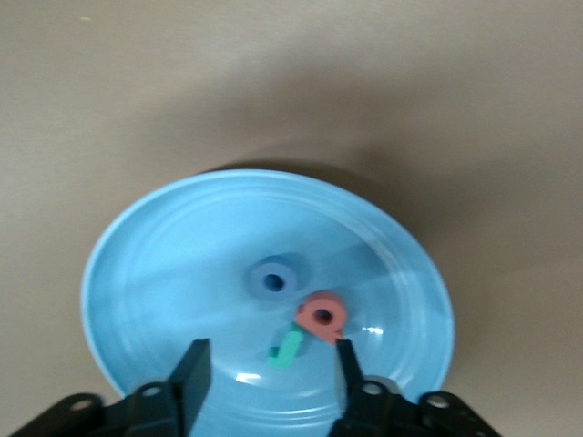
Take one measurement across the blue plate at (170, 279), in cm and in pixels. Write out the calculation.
Physical size ≈ 18.9 cm
Edges: (82, 303), (449, 303)
Size in pixels = 449 - 82 = 367 px
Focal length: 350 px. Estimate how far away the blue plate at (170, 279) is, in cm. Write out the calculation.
Distance = focal length * physical size / size in pixels = 350 * 18.9 / 367 = 18.0 cm
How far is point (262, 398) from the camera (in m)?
0.226
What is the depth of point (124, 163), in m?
0.180
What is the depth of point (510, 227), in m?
0.177
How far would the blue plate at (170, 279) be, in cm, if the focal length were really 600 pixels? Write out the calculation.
Distance = focal length * physical size / size in pixels = 600 * 18.9 / 367 = 30.9 cm
